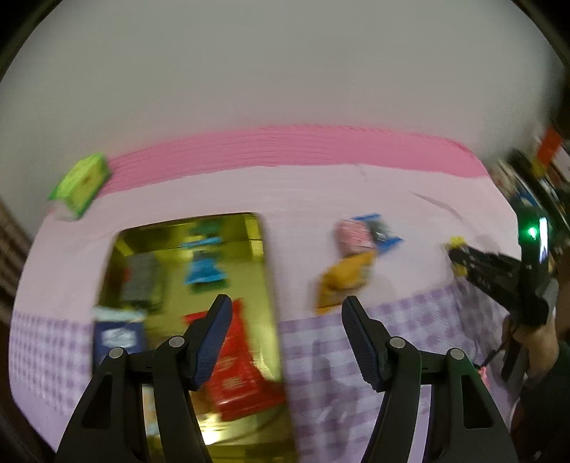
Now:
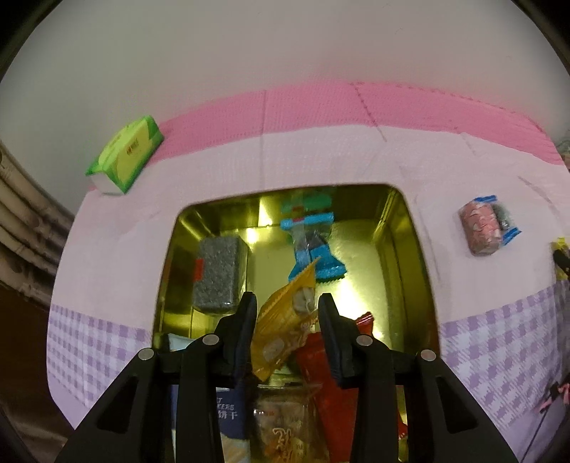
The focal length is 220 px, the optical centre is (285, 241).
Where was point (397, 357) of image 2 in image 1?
on the gripper
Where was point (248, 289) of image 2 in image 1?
[159, 291]
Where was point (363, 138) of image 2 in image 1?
[260, 177]
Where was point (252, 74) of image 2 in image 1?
[185, 122]
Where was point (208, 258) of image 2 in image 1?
[133, 266]
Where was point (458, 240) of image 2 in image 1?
[329, 251]
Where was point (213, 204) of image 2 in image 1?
[137, 228]
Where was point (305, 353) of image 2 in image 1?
hidden
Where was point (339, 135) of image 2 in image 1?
[241, 175]
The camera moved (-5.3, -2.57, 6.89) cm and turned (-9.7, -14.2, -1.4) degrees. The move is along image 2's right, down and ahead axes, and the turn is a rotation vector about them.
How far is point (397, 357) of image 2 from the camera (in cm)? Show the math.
Same point in image 1: it moves with the camera, so can't triangulate
Depth ≈ 6.9 cm
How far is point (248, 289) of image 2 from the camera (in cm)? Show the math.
Same point in image 1: (159, 291)
Lens distortion: too large to triangulate
Depth ≈ 17.7 cm
